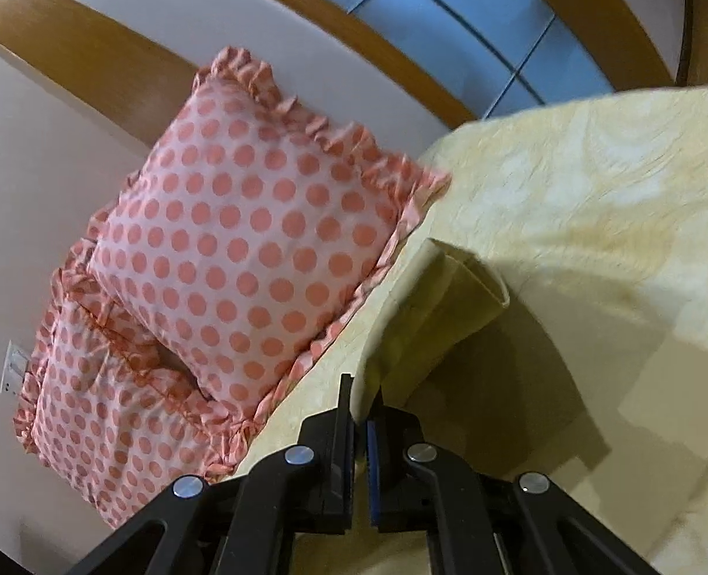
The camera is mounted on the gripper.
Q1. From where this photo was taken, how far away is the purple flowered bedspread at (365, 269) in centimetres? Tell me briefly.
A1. I don't see any purple flowered bedspread in this image.

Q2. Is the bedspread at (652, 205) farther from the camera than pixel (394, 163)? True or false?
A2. False

